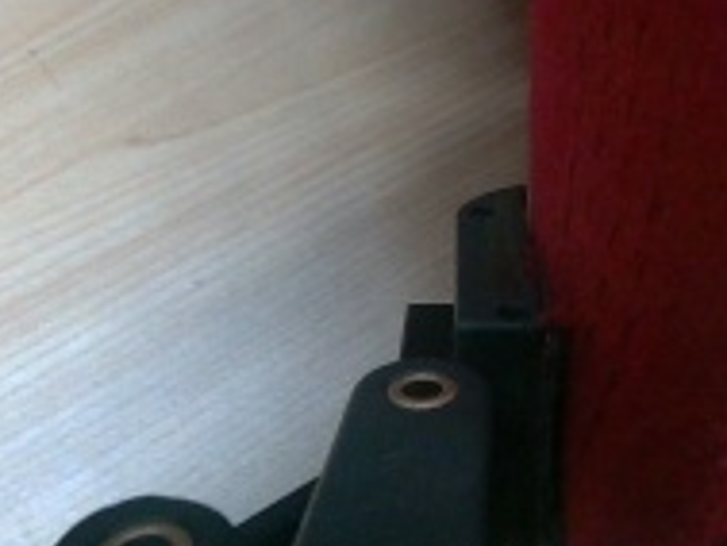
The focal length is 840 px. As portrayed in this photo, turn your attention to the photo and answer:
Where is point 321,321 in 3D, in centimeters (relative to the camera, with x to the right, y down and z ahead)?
(-0.8, 1.0, 17.9)

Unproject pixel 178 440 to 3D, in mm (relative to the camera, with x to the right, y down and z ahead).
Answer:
(-35, 32, 171)

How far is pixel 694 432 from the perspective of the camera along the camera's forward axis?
0.214ft

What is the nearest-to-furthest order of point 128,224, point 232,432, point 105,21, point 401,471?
point 401,471
point 232,432
point 128,224
point 105,21

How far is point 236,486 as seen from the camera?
166 mm

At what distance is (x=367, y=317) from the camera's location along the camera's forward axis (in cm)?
17.9

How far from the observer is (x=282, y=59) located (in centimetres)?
20.9

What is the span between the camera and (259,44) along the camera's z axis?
21.1 cm

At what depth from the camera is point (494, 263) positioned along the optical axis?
0.305 feet

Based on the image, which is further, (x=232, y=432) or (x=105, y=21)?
(x=105, y=21)

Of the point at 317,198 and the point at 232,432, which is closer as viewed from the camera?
the point at 232,432

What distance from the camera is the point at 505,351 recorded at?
81mm

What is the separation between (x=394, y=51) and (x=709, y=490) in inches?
6.36

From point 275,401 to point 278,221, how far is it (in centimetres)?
4.1

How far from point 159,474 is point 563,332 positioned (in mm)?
111

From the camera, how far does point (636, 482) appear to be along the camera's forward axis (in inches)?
2.83

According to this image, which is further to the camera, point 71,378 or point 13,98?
point 13,98

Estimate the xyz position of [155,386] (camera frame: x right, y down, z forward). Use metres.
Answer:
(-0.041, 0.022, 0.175)

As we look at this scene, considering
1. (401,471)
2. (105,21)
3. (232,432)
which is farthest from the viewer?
(105,21)

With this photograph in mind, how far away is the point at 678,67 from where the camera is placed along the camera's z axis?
5.7 centimetres

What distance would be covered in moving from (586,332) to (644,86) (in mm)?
24
